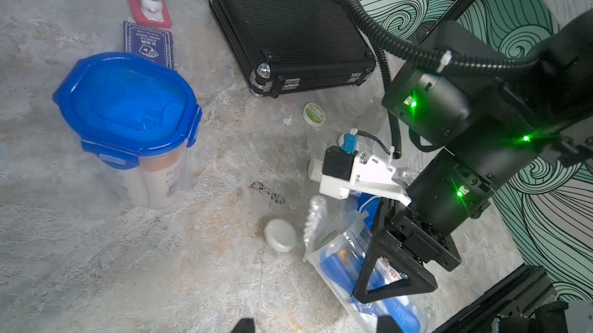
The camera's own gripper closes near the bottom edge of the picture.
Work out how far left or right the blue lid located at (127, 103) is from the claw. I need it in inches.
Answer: 5.6 inches to the left
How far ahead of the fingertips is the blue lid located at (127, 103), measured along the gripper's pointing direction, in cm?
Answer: about 12.7 centimetres
